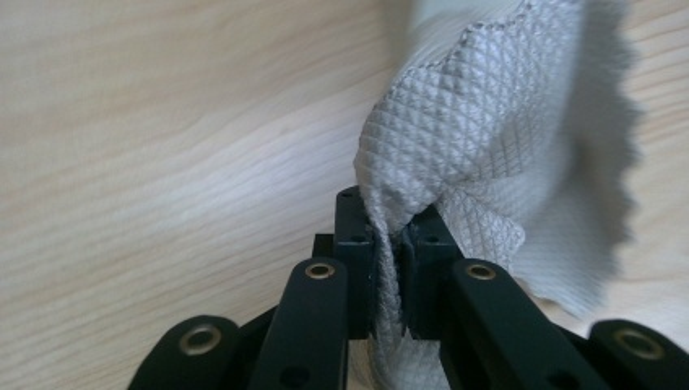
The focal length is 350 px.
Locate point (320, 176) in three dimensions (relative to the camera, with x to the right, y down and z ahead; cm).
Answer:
(-1.0, -0.8, 15.4)

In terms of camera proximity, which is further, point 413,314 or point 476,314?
point 413,314

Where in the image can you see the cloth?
(475,135)

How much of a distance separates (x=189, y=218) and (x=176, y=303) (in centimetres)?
3.5

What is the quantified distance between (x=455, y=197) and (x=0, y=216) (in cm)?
19.1

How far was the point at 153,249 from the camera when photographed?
0.148 metres

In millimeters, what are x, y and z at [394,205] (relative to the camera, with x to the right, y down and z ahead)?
(13, 3, 92)

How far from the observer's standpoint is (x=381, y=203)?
9.2 cm

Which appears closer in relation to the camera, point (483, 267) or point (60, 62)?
point (483, 267)

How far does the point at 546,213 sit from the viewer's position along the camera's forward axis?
0.455 feet

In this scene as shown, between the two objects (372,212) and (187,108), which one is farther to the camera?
(187,108)

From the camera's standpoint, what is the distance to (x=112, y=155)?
160mm

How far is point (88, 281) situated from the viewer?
0.145 meters

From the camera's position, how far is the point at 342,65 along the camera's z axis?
0.169 meters

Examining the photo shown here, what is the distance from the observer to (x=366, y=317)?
0.082 meters

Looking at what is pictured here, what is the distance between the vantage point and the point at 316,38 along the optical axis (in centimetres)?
17.3

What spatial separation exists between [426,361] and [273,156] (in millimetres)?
104

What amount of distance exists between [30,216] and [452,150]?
7.00 inches
